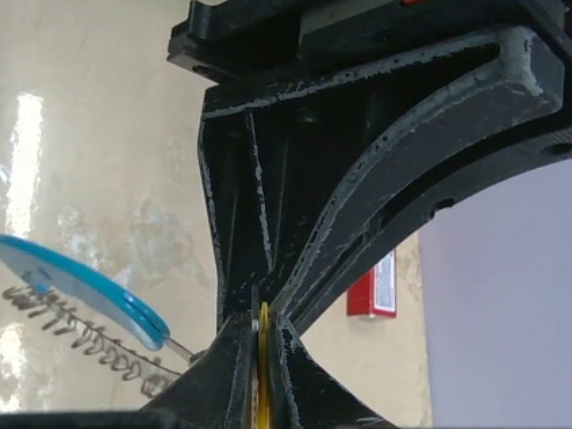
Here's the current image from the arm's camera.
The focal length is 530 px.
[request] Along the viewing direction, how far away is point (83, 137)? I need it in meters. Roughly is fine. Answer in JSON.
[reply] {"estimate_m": 0.54}
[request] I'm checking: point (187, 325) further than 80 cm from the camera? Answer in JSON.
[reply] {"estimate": false}
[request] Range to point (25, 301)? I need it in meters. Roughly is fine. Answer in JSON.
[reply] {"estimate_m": 0.46}
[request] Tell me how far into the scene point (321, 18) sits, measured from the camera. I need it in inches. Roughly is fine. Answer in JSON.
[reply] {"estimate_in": 5}
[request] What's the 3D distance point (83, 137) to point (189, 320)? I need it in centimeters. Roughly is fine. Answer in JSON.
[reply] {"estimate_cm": 22}
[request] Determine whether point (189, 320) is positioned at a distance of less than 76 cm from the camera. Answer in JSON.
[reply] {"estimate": true}
